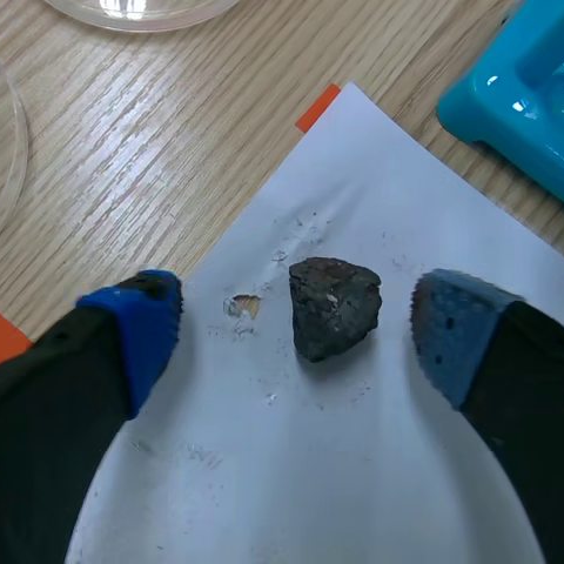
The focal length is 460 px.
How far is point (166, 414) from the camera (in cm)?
12.1
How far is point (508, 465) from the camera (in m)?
0.097
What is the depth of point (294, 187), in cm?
13.5
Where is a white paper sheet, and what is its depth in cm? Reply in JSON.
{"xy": [260, 457], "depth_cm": 12.1}
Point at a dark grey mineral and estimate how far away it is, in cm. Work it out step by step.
Position in the image: (336, 299)
Edge pixels: (333, 258), (340, 352)
Size in pixels = √((340 - 333)² + (352 - 258)²) = 94 px
Real size ≈ 2.5 cm
Distance from the camera = focal length · real size / size in pixels = 460 · 2.5 / 94 = 12.2 cm
